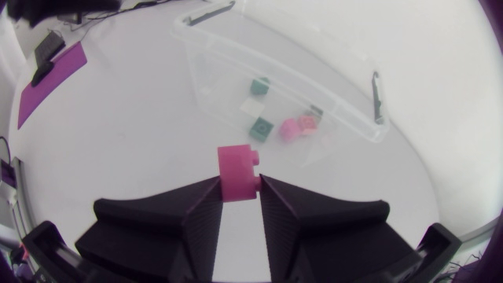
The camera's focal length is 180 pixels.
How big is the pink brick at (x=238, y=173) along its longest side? 30 mm
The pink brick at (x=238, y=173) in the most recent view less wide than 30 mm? yep
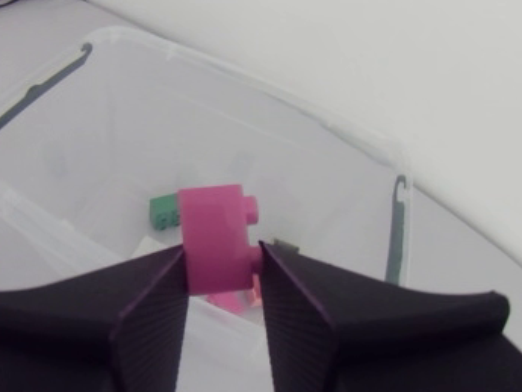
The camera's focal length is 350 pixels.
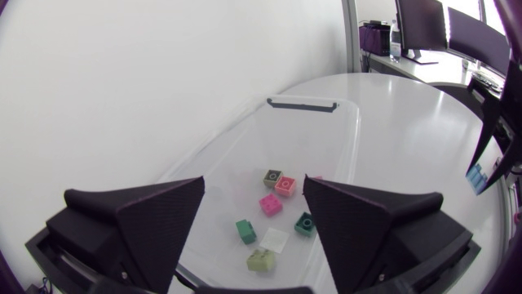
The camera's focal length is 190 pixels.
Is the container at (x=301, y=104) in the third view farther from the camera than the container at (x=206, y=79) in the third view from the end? yep
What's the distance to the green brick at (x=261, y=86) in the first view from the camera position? 198 mm
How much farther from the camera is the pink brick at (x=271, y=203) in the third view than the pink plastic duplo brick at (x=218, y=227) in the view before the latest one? 220 mm
